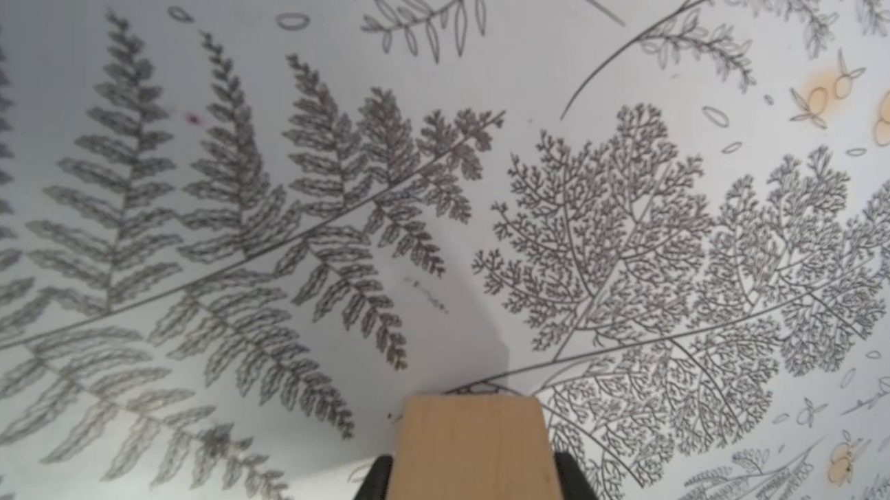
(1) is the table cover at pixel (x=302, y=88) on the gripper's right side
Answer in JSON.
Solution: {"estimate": false}
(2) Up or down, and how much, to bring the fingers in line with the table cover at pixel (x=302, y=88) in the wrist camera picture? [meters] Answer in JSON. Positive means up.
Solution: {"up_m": 0.07}
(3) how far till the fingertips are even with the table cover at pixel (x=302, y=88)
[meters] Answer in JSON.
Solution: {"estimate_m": 0.02}
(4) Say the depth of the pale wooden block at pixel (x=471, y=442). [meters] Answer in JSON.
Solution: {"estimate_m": 0.09}
